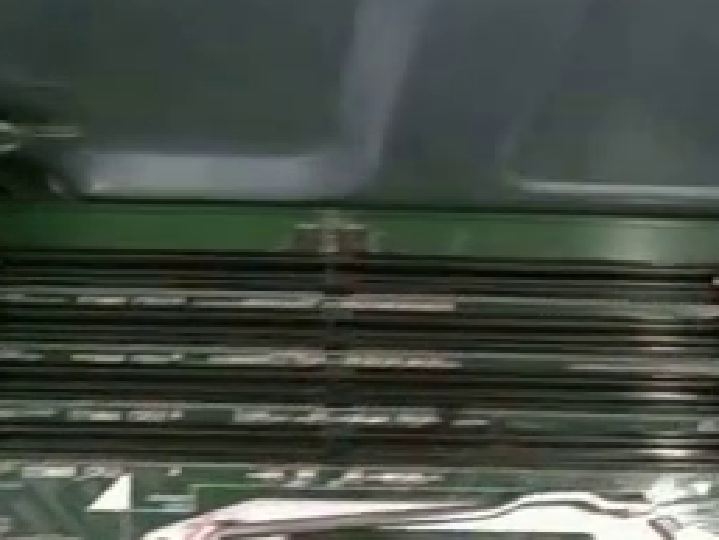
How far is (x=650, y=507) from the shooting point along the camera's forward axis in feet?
0.625

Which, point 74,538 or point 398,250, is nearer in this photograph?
point 74,538

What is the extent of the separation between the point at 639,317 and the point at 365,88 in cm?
6.8

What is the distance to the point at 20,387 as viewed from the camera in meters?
0.187

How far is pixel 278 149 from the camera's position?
191mm

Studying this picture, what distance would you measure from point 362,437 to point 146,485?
0.125 feet

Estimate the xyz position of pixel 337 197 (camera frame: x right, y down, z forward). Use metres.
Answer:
(-0.004, -0.013, 0.206)

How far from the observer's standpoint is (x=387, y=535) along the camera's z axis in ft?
0.604

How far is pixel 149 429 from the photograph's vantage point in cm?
18.7

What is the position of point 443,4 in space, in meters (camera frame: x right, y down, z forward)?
(0.011, -0.034, 0.148)

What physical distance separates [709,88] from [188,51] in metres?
0.076

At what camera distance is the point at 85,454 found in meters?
0.186

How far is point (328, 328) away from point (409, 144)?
35 mm

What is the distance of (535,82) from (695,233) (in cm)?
5.7

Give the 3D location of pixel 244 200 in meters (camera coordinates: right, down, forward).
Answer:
(-0.021, -0.012, 0.206)

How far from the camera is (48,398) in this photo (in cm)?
18.8

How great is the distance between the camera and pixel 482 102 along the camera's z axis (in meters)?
0.173

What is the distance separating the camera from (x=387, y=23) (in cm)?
15.3
